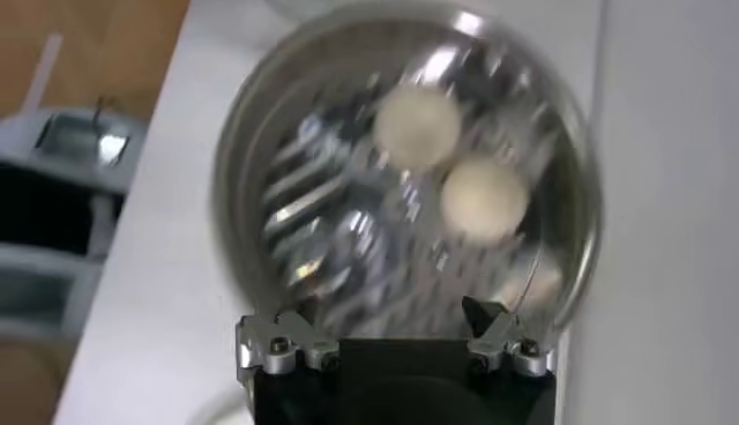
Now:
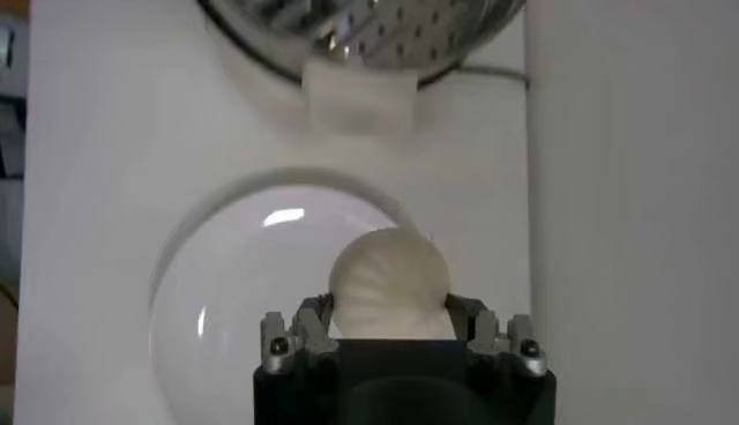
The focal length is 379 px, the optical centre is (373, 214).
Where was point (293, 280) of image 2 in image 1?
out of view
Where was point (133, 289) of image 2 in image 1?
out of view
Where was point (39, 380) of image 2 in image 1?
out of view
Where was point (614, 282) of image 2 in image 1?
out of view
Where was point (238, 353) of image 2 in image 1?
out of view
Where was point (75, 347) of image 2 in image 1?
out of view
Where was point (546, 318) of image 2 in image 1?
out of view
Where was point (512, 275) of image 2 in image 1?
out of view
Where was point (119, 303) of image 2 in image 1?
out of view
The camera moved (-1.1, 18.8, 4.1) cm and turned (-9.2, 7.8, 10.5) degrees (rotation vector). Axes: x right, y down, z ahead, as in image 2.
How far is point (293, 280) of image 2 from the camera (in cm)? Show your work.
Same point in image 1: out of view, so can't triangulate
Estimated depth ≈ 42.4 cm
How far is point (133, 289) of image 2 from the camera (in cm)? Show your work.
Same point in image 1: out of view, so can't triangulate
Estimated depth ≈ 38.5 cm
